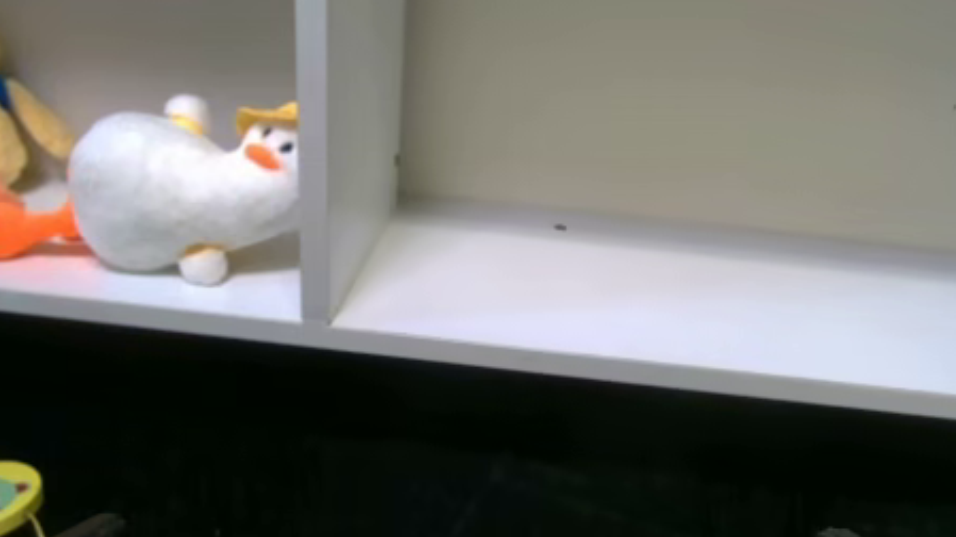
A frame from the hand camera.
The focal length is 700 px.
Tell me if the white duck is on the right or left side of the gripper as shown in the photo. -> Left.
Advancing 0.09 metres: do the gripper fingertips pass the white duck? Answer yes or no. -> No.
